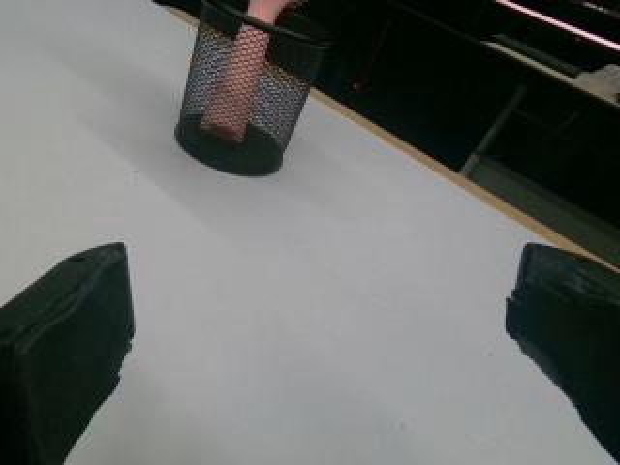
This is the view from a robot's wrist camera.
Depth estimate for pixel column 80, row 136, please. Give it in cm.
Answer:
25.6 centimeters
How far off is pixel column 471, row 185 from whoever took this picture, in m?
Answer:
0.519 meters
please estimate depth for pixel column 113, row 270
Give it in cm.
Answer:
7.2 centimeters
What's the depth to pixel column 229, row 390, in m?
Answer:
0.160 meters
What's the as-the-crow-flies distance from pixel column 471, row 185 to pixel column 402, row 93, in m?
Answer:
1.368 meters
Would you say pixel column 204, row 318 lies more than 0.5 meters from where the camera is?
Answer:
no
